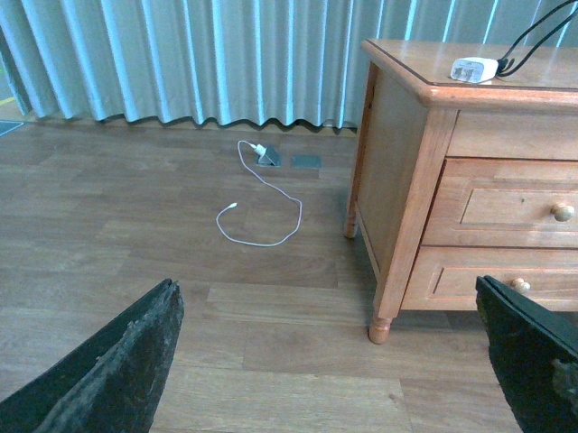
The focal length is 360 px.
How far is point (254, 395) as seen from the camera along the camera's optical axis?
62.6 cm

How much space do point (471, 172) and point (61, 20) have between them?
173.9 centimetres

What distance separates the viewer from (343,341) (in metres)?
0.73

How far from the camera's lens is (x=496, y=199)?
0.52 meters

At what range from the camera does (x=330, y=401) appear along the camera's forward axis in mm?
619

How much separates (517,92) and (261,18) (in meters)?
1.34

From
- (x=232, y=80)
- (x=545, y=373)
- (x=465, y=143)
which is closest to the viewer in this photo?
(x=545, y=373)

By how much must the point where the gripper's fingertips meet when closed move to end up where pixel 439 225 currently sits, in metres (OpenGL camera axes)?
(0.217, 0.014, -0.437)

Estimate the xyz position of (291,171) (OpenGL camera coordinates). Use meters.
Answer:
(0.010, 0.189, -1.378)

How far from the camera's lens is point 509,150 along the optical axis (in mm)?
472

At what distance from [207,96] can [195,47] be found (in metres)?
0.22

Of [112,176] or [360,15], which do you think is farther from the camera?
[360,15]

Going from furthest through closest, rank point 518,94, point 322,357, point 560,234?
point 322,357
point 560,234
point 518,94

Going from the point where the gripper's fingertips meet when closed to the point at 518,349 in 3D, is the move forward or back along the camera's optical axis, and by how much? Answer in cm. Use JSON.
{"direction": "back", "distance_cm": 2.0}

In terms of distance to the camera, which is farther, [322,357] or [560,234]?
[322,357]

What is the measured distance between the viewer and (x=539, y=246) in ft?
1.85

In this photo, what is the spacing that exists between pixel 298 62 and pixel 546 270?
134.8 cm

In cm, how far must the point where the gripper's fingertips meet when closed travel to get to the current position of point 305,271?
81.0

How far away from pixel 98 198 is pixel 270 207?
0.57 meters

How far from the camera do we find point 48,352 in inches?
27.17

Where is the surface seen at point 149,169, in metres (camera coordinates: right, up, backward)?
(-0.531, 0.199, -1.371)

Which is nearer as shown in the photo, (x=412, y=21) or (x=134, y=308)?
(x=134, y=308)

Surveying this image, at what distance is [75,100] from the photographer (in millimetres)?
1702

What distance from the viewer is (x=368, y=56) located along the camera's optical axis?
0.69 m

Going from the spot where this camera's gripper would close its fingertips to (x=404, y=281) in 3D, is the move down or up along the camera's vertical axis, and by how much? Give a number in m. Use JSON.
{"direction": "down", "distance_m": 0.081}

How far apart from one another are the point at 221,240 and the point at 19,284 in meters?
0.49

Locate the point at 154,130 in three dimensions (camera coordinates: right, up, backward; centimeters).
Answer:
(-64.3, 43.7, -172.3)
